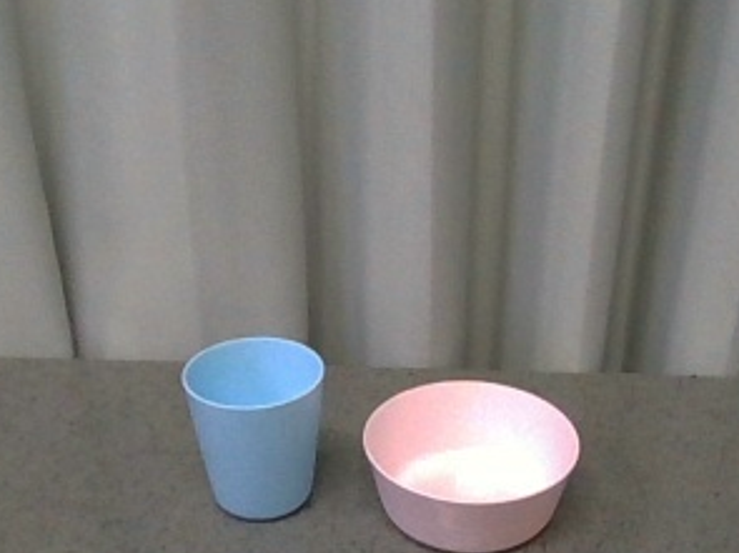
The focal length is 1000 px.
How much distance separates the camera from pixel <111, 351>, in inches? Pixel <111, 351> sits about 29.2 inches away.
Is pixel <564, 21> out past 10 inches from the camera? yep
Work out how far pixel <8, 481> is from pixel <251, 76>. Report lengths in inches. Close to 11.5 inches.
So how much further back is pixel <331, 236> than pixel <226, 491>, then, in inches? Estimated 6.2 inches.
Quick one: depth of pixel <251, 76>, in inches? Somewhere near 25.3 inches.
